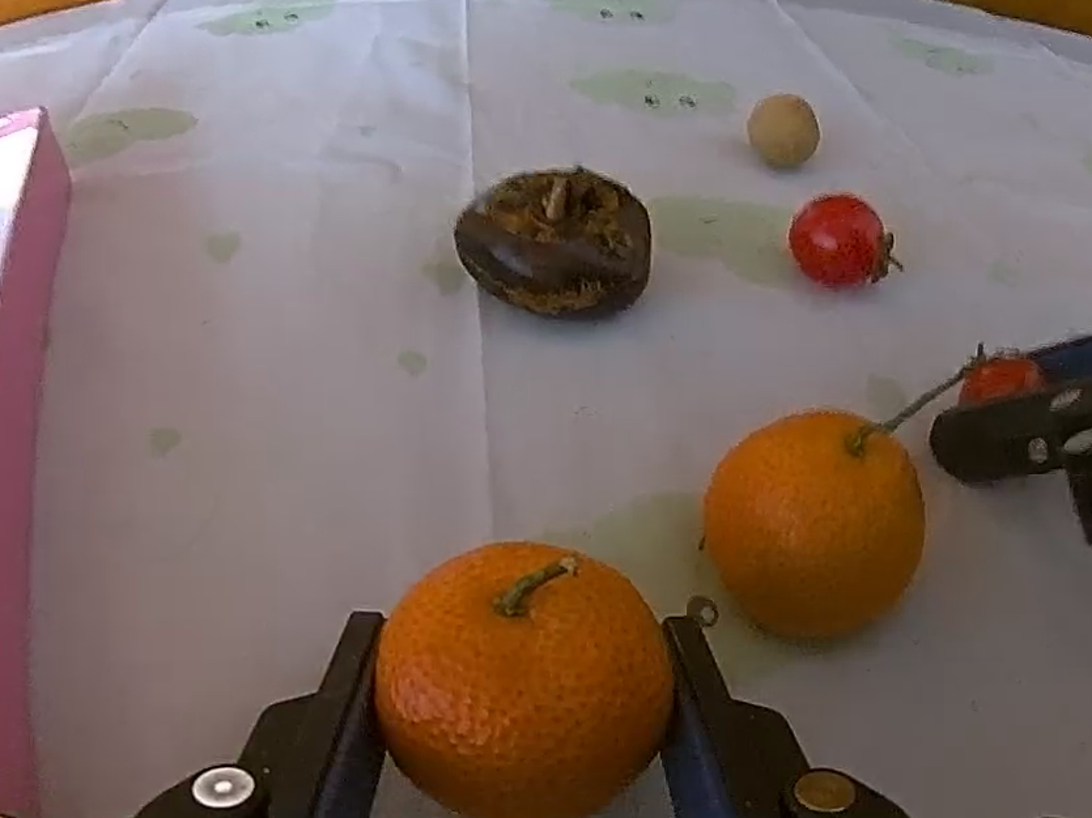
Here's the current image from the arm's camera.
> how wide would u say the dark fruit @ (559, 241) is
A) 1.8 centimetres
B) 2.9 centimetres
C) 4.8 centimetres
C
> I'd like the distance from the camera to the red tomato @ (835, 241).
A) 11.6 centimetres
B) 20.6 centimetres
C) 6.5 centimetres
B
